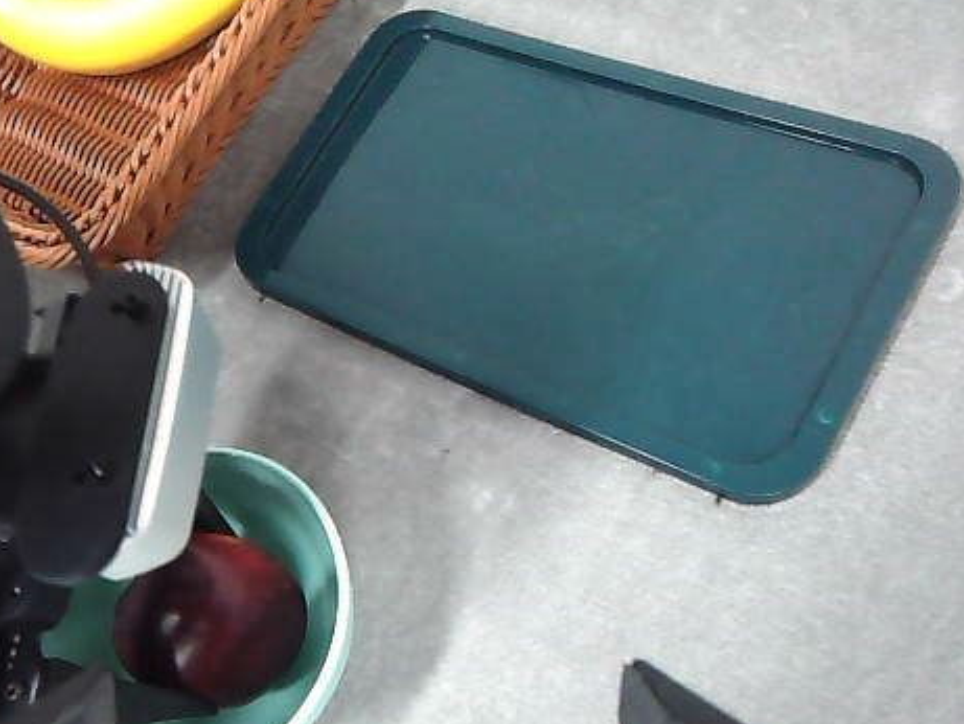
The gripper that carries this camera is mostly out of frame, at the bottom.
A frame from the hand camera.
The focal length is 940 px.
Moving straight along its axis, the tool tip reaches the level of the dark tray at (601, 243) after 0.291 meters.
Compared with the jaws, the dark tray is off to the right.
